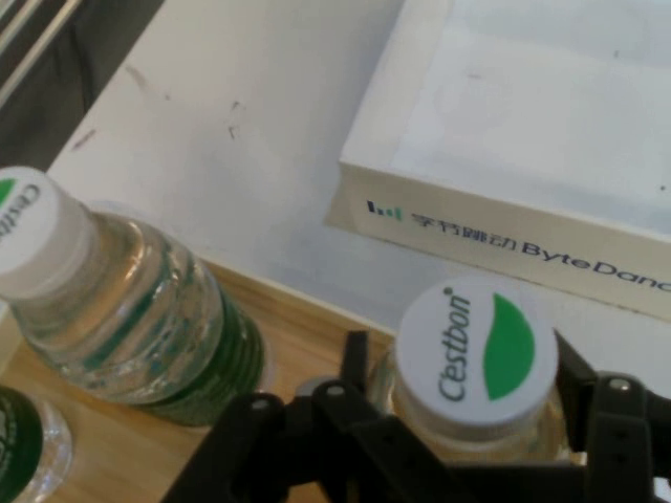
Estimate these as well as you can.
The point at (288, 356) has a depth from the camera of thirteen inches.
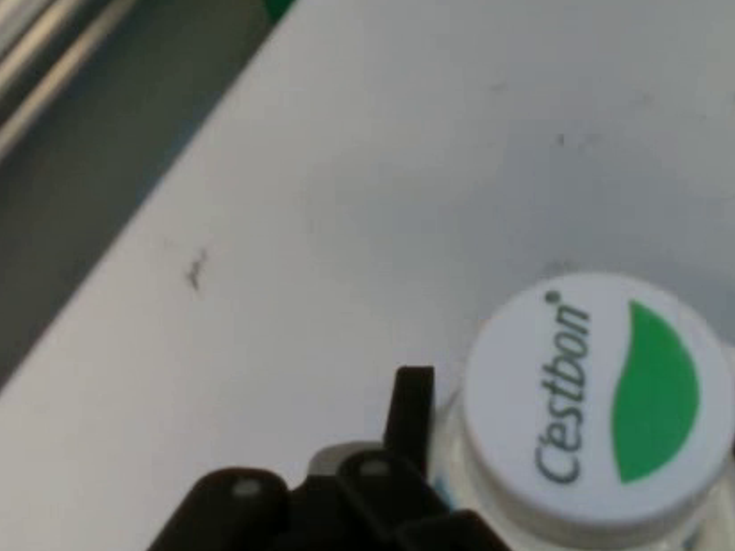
The point at (382, 32) has a depth from the camera of nineteen inches.
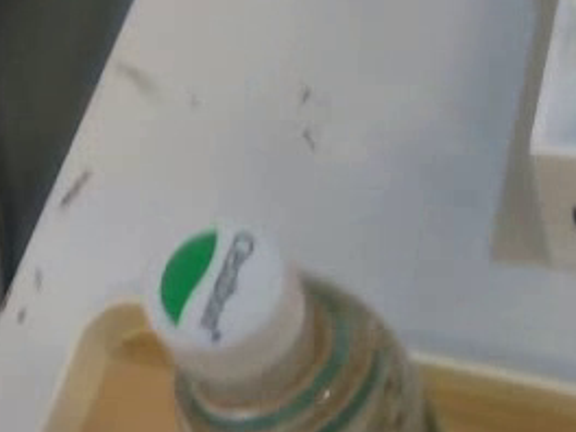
The point at (404, 223) has a depth from the camera of nineteen inches.
